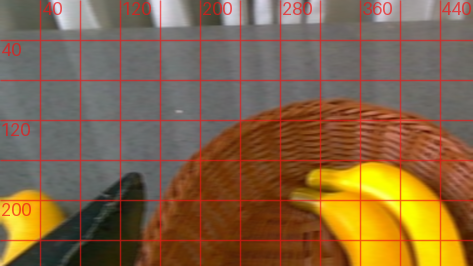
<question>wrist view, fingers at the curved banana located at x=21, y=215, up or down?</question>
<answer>Down.</answer>
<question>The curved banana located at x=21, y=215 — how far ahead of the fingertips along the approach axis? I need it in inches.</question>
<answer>7.1 inches.</answer>
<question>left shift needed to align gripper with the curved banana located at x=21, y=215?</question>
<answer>Yes.</answer>
